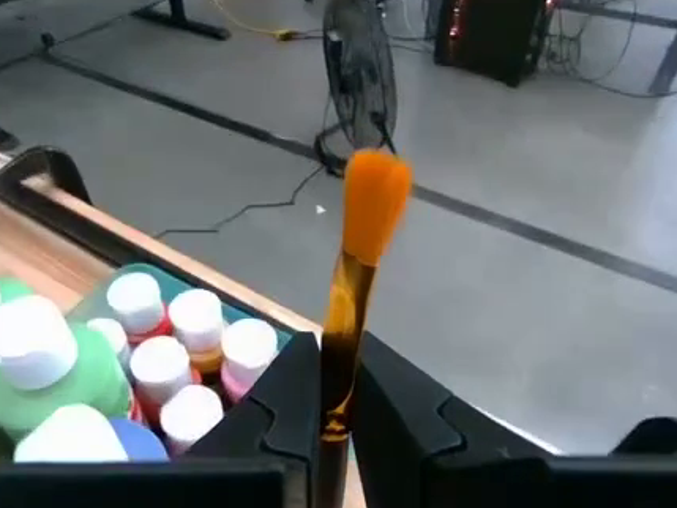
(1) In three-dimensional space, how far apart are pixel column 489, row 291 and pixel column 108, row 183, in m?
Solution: 1.38 m
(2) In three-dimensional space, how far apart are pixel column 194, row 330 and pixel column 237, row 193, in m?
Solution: 1.62 m
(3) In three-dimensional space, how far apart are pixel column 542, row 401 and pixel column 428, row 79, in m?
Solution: 1.70 m
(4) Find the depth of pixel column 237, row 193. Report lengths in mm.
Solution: 1824 mm
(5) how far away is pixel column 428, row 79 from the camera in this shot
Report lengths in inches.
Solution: 99 in
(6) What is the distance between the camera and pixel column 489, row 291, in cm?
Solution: 155 cm
